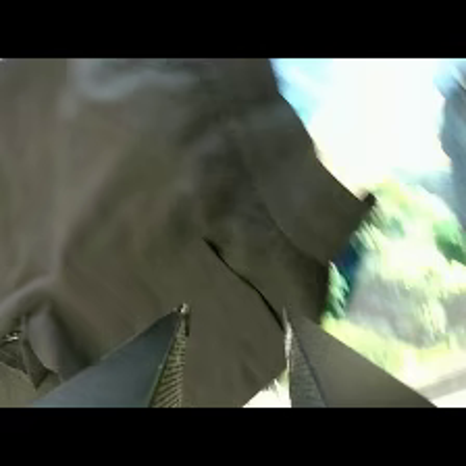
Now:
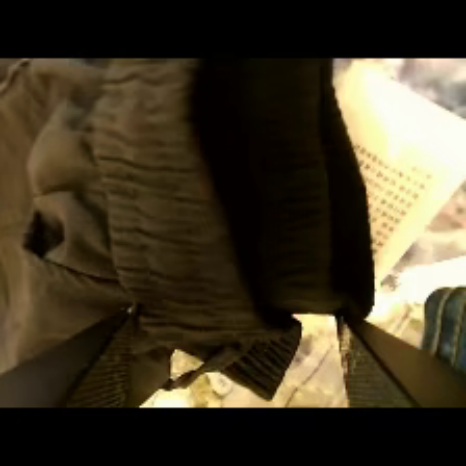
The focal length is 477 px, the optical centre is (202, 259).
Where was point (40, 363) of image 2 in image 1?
on the gripper
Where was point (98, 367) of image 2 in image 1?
on the gripper
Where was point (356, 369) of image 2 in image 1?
on the gripper
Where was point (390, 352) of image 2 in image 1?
on the gripper
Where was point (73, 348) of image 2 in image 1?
on the gripper
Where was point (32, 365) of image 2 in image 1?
on the gripper
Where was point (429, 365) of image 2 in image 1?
on the gripper
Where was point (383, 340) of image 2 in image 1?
on the gripper
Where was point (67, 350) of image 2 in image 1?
on the gripper
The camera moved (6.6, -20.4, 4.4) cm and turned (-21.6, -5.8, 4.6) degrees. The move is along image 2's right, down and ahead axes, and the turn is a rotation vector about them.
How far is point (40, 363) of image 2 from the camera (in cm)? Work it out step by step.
Match in image 1: it moves with the camera, so can't triangulate
Estimated depth ≈ 12.3 cm
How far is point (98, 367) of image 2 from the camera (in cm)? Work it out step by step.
Match in image 1: it moves with the camera, so can't triangulate
Estimated depth ≈ 13.7 cm
